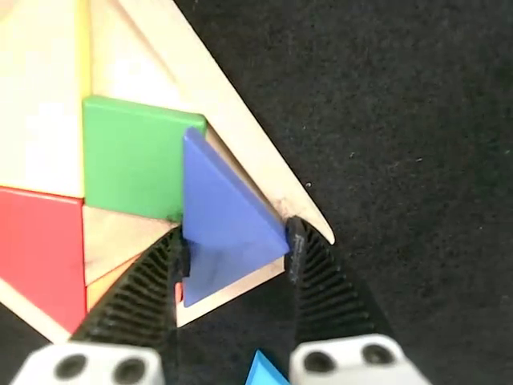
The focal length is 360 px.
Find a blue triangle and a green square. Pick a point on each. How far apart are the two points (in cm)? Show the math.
Blue triangle: pixel (225, 225), depth: about 12.1 cm
Green square: pixel (129, 160), depth: about 12.3 cm
Offset in the image plane: about 3.9 cm
Depth offset = 12.3 - 12.1 = 0.2 cm
Total distance = sqrt(offset in the image plane^2 + depth offset^2) = sqrt(3.9^2 + 0.2^2) = 3.9 cm
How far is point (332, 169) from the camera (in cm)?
13.0
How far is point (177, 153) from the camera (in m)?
0.122
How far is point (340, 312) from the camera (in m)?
0.089
